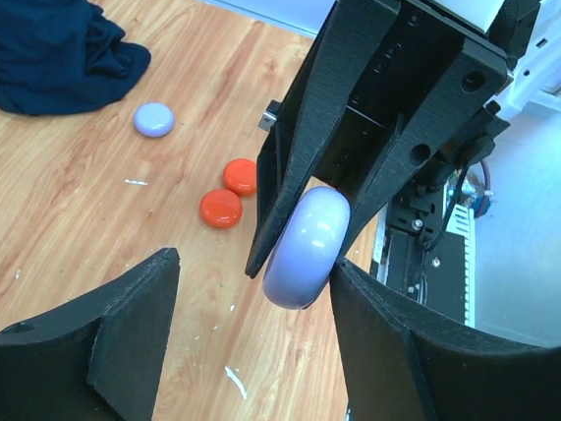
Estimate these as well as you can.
Q1. How far do I shift left or right to line up with the lilac puck at pixel (153, 119)?
A1. 13.1 cm left.

Q2. How far do I shift left or right to line up with the dark blue cloth at pixel (42, 51)?
A2. 25.2 cm left.

Q3. how far do the fingers have to go forward to get to the lilac puck at pixel (153, 119)
A3. 31.4 cm.

